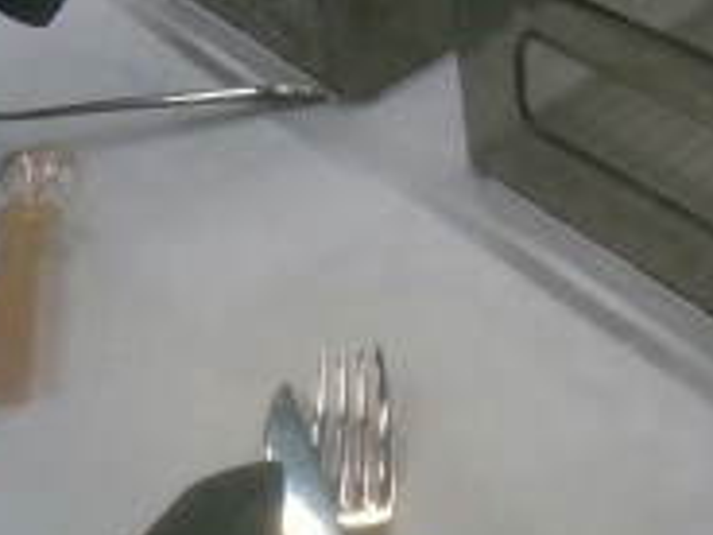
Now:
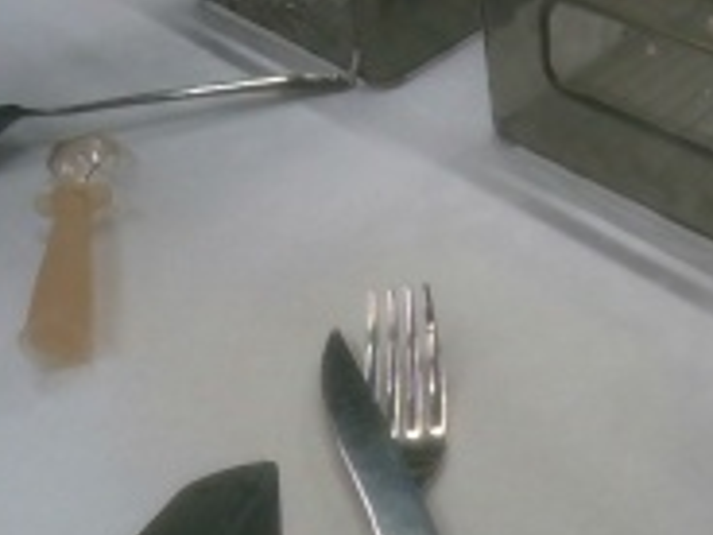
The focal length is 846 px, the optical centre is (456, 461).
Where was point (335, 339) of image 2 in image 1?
[283, 394]
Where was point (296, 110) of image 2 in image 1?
[264, 125]
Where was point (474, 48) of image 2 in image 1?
[451, 69]
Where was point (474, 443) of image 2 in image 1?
[425, 518]
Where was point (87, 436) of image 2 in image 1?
[18, 486]
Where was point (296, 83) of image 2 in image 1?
[267, 95]
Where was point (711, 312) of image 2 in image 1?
[681, 380]
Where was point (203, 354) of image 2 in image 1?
[146, 400]
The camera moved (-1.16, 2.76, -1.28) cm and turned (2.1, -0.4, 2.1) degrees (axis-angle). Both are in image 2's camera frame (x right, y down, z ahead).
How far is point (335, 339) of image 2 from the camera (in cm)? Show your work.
Match in image 1: (283, 394)
Lens distortion: small
Without the rotation = (283, 394) rotated by (-2.1, 0.4, -2.1) degrees = (288, 431)
Disparity in y = 431 - 339 = 92 px
Pixels from centre = 431 - 461 = -30 px
Depth = (focal length × move down - pixels from centre × move ahead) / disparity = (846 × 2.76 - (-30) × (-1.28)) / 92 = (2334.96 - 38.4) / 92 = 2296.56 / 92 = 25.0 cm
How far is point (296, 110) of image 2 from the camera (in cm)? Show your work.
Match in image 1: (264, 125)
Lens distortion: small
Without the rotation = (264, 125) rotated by (-2.1, 0.4, -2.1) degrees = (261, 168)
Disparity in y = 168 - 110 = 58 px
Pixels from centre = 168 - 461 = -293 px
Depth = (focal length × move down - pixels from centre × move ahead) / disparity = (846 × 2.76 - (-293) × (-1.28)) / 58 = (2334.96 - 375.04) / 58 = 1959.92 / 58 = 33.8 cm
